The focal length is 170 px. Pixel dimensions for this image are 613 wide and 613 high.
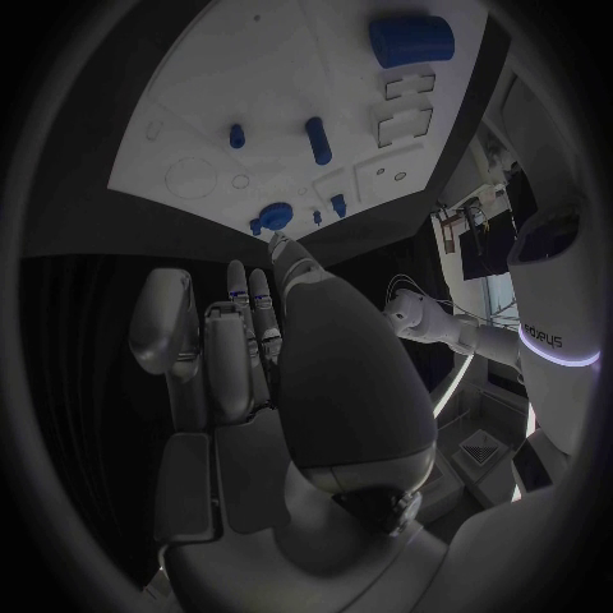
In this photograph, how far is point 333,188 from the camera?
0.253 m

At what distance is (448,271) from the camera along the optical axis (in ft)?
7.254

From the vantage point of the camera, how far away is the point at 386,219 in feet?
1.393

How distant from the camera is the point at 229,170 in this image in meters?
0.165

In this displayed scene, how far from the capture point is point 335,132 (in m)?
0.150

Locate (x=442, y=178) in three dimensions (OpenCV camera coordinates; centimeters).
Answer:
(30.2, -22.0, 25.8)

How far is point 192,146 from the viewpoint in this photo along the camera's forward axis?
0.379ft

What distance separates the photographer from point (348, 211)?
341 millimetres

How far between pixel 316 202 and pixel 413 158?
176 mm

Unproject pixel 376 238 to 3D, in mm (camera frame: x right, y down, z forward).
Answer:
(264, -193, 565)

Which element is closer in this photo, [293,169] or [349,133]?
[349,133]

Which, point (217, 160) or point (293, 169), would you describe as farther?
point (293, 169)

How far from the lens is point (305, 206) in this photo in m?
0.290

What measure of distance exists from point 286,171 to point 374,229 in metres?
0.377

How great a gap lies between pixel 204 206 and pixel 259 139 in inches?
4.74

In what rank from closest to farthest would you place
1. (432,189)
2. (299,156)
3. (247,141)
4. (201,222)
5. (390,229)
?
(247,141) → (299,156) → (201,222) → (432,189) → (390,229)

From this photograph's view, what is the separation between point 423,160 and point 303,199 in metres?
0.214

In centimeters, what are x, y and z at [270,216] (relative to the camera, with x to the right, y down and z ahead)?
(-5.3, -11.7, 26.5)

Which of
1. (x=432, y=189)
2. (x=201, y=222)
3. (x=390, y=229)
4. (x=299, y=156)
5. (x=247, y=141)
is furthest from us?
(x=390, y=229)

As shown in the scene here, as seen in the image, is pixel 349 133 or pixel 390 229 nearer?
pixel 349 133

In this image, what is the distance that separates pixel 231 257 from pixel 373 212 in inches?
14.16

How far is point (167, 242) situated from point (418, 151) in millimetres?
420

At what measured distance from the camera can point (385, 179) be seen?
245 millimetres
